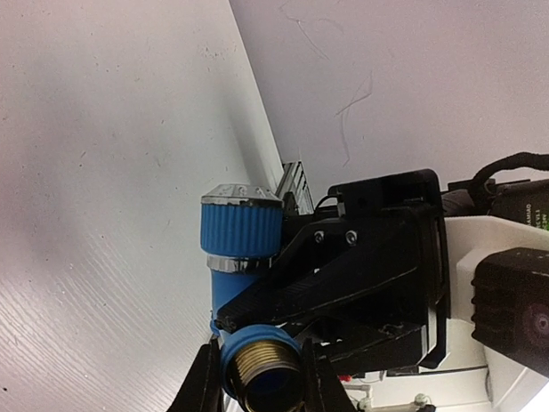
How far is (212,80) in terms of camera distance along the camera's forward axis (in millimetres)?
411

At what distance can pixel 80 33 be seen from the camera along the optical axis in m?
0.19

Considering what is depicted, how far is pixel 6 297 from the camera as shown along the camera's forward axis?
131 mm

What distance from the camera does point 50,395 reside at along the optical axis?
0.465 ft

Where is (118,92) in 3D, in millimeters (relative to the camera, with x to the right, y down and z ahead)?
(-144, -105, 242)

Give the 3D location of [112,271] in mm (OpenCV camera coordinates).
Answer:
(-134, 55, 222)

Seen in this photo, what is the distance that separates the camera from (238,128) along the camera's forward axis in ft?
1.58

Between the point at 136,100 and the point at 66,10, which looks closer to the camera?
the point at 66,10

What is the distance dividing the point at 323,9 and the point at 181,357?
60.4cm

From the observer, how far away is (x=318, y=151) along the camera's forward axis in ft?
2.18

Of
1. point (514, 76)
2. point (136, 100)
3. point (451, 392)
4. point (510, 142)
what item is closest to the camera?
point (136, 100)

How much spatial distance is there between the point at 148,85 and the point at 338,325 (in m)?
0.28

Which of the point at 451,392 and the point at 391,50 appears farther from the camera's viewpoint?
the point at 451,392

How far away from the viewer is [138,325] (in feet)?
0.79

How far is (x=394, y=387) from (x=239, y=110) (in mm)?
5218

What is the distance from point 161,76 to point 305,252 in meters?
0.28

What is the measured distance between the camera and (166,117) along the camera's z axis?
1.017ft

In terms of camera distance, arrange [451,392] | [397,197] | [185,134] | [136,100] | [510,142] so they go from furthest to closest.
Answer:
1. [451,392]
2. [510,142]
3. [185,134]
4. [136,100]
5. [397,197]

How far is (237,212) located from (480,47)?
61.6 cm

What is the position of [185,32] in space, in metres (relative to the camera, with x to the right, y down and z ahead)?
(-0.118, -0.233, 0.349)

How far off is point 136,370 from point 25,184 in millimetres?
182

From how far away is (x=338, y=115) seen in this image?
23.88 inches

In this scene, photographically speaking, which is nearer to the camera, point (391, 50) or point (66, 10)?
point (66, 10)
